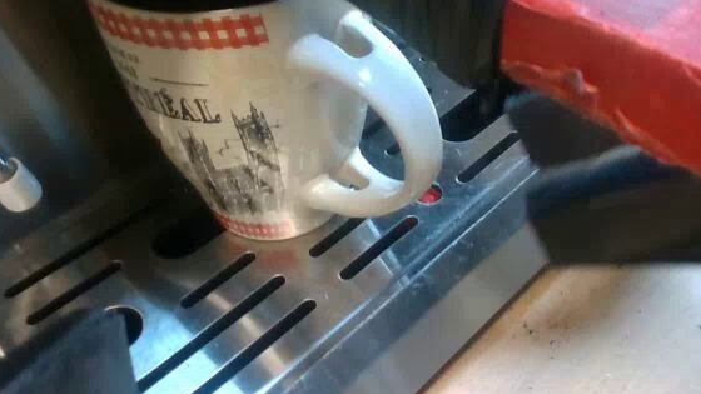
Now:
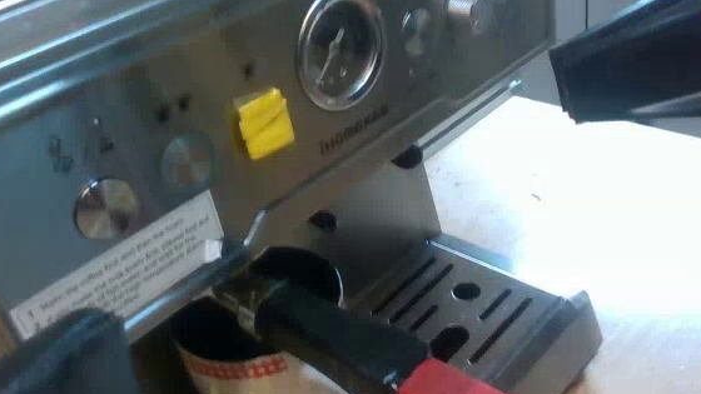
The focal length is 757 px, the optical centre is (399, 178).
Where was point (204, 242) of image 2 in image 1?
out of view
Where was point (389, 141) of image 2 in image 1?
out of view
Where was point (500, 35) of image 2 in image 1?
out of view
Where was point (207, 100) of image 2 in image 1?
out of view
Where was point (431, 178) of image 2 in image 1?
out of view
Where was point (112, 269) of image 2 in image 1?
out of view
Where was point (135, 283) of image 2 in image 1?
out of view
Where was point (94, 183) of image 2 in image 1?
out of view
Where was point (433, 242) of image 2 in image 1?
out of view
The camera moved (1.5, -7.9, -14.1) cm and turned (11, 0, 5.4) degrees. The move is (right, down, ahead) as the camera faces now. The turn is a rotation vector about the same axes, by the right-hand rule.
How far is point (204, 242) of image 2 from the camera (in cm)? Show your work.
In image 1: out of view, so can't triangulate
Estimated depth ≈ 25.3 cm
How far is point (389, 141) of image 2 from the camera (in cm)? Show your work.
In image 1: out of view, so can't triangulate
Estimated depth ≈ 31.3 cm
